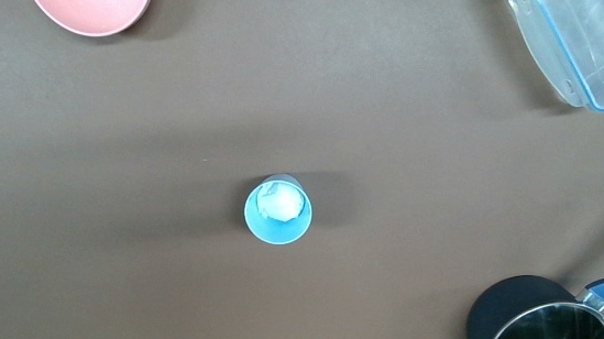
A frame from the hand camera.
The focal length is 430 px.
How much is the width of the sky-blue cup at (271, 230) (inches)? -> 3.2
I'd like to know the width of the blue cup at (277, 207). Measure in inches. -> 3.2
How far back from the lens is the sky-blue cup at (271, 230) (inches)? -> 20.8
